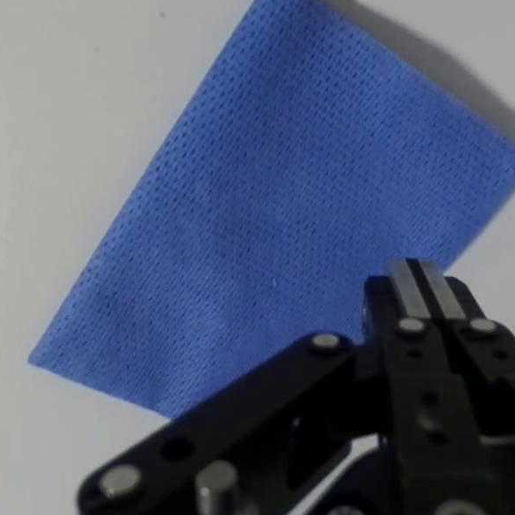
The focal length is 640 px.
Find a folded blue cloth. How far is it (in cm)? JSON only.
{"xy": [268, 193], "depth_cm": 25.7}
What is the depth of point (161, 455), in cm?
9.2
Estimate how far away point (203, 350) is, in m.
0.28
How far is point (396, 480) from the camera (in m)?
0.09
